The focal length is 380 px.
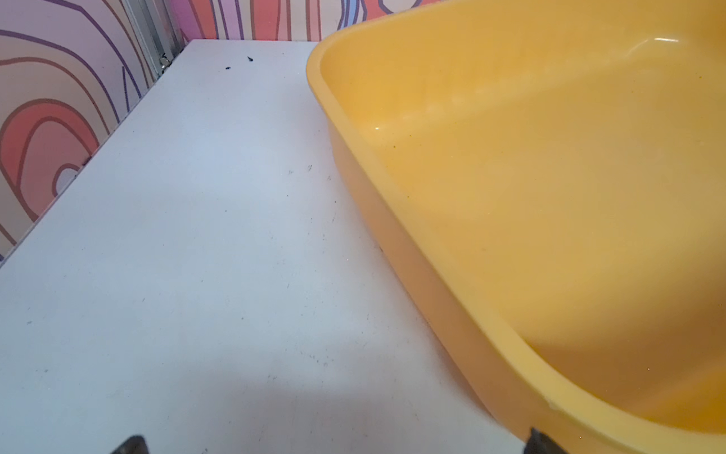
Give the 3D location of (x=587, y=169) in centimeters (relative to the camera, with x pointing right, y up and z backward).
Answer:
(14.1, 3.4, -25.5)

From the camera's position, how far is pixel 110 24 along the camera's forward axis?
1.171ft

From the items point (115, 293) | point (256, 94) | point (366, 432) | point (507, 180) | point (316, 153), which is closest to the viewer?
point (366, 432)

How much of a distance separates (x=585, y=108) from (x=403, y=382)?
24.5 cm

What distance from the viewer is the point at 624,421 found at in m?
0.093

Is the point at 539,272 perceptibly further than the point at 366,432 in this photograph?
Yes

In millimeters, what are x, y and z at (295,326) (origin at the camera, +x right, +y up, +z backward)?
(-35, -47, -187)

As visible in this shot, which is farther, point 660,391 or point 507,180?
point 507,180

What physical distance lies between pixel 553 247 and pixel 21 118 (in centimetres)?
38.1

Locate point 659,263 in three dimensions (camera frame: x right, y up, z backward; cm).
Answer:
(15.3, -1.8, -21.0)

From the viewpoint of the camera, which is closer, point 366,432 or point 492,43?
point 366,432

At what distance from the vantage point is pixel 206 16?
0.429m

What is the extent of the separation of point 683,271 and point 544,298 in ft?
0.243

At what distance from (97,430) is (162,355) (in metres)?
0.039

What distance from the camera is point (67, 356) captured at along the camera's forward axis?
0.176m

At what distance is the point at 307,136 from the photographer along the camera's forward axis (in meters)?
0.290

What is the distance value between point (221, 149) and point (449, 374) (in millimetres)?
218

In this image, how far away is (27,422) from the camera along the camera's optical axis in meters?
0.155

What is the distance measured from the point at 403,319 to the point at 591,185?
0.146 metres

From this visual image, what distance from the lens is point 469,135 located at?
0.278 m

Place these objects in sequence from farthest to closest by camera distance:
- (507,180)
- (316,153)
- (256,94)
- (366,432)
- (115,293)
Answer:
(256,94)
(316,153)
(507,180)
(115,293)
(366,432)

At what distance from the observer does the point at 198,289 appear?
0.202 meters

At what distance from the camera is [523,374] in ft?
0.332
